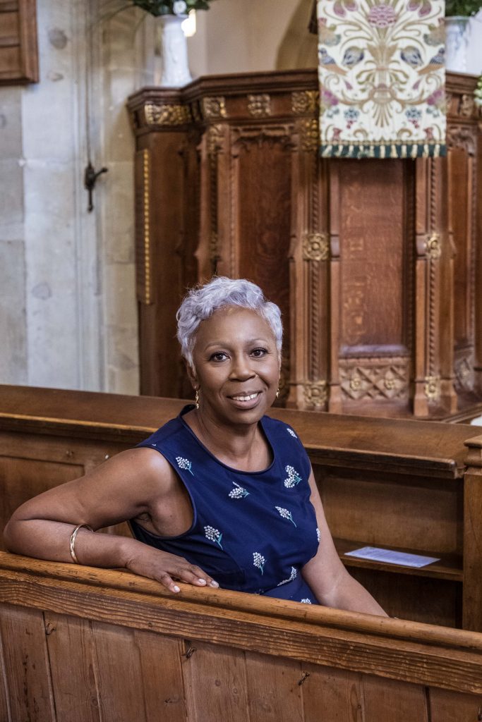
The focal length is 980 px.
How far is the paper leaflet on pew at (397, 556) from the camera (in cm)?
269.7
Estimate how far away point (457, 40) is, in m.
5.600
